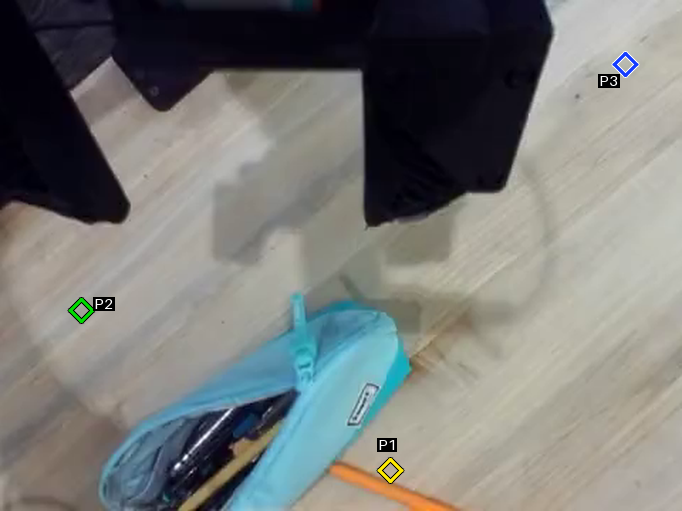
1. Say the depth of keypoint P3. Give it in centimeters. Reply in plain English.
Keypoint P3 appears at a camera distance of 39.6 cm.
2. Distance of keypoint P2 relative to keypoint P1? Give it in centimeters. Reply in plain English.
The distance separating keypoint P1 and keypoint P2 is roughly 28.6 cm.
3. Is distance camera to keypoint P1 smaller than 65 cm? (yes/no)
Yes
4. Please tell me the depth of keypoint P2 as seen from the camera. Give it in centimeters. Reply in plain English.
Keypoint P2 sits 44.4 cm from the camera.
